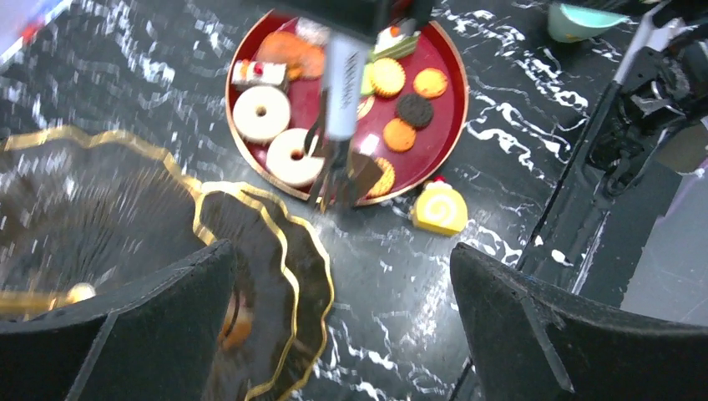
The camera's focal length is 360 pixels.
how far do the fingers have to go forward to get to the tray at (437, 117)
305 mm or so.
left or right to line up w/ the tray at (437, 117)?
That's right.
